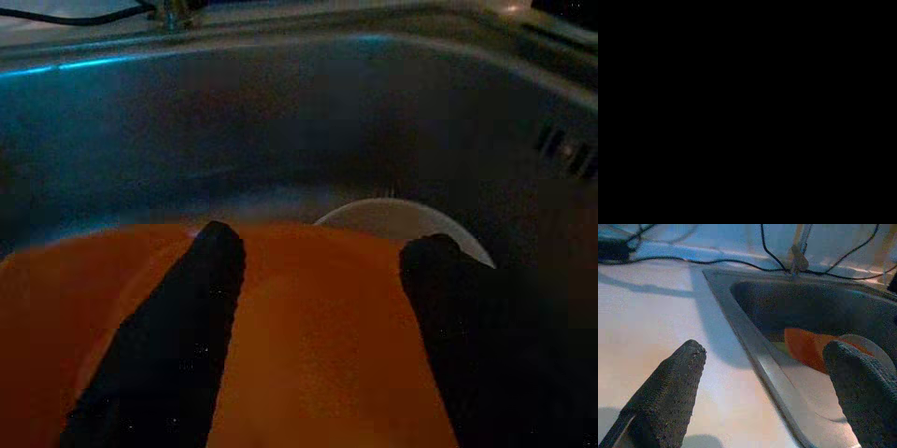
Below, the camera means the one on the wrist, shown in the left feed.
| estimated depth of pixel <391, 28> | 31 centimeters |
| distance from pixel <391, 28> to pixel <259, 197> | 19 centimeters |
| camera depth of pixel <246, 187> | 36 centimeters |
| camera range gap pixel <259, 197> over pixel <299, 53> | 7 centimeters |
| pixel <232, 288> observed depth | 9 centimeters |
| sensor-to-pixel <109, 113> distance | 29 centimeters |
